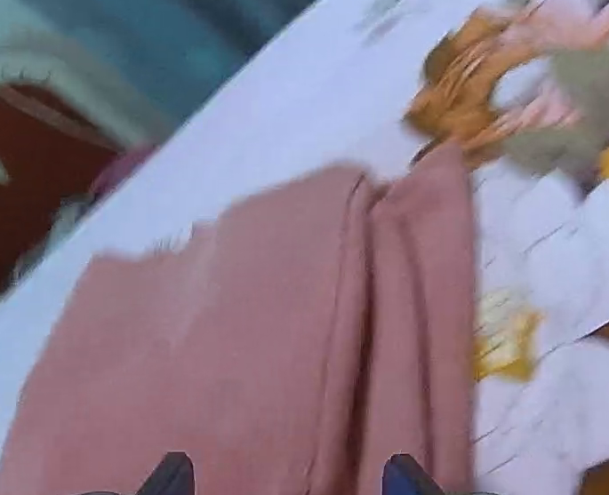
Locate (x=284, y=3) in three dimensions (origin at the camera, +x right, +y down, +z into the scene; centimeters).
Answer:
(-4.0, -51.6, 133.8)

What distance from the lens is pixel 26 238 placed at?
1.892 m

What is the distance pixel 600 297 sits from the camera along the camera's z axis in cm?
19.5

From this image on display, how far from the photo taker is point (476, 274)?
0.792 ft

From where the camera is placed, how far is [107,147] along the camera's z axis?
168.1 centimetres

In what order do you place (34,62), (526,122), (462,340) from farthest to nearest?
(34,62), (526,122), (462,340)

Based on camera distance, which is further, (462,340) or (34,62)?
(34,62)

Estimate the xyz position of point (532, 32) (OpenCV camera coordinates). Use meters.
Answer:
(0.109, -0.105, 0.297)

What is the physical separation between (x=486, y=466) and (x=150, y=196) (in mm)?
422

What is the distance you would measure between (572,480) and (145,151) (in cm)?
157.5

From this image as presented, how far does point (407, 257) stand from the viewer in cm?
25.0

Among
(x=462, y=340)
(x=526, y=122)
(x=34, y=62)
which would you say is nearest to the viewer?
(x=462, y=340)

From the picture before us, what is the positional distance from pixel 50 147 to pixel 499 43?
1592 millimetres

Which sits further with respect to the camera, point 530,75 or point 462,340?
point 530,75

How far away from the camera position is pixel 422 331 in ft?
0.748

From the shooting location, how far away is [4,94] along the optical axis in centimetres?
158.2

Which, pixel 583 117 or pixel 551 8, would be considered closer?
pixel 583 117

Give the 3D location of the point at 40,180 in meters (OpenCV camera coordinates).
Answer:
(-0.734, -0.197, 1.758)

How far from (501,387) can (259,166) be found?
0.840 ft

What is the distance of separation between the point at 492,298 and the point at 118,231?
412mm

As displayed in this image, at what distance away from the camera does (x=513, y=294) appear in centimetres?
22.4

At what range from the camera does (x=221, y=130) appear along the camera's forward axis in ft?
1.680

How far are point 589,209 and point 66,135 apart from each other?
5.376ft
